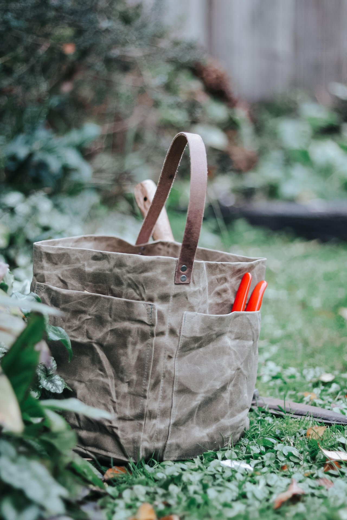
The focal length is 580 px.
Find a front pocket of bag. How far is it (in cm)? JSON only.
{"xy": [105, 364], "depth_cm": 74.7}
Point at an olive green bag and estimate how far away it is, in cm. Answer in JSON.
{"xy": [154, 331], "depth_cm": 72.3}
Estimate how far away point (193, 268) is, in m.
0.74
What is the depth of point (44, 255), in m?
0.79
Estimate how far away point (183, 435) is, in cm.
74.3
